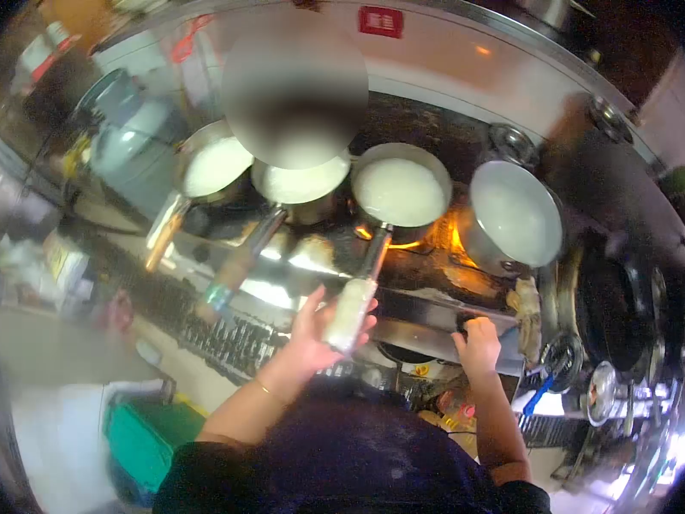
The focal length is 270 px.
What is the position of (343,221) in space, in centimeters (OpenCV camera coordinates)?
(0.2, -7.4, 54.4)

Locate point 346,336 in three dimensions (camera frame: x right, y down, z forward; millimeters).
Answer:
(5, 109, 352)

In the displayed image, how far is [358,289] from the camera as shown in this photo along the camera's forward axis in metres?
0.39

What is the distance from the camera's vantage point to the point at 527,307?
0.31 metres

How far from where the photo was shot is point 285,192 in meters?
0.48

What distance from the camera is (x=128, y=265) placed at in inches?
56.64

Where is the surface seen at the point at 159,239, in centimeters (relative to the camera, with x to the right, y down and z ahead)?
(-36.0, -3.4, 43.0)

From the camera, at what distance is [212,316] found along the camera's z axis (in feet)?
1.17

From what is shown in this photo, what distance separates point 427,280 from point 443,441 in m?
0.32

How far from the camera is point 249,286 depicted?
72.6 centimetres

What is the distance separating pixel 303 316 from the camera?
1.237 ft

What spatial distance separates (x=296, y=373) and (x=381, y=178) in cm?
38.1

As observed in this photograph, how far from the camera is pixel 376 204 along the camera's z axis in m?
0.50

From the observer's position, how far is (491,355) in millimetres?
424

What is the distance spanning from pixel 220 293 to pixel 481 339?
0.47m
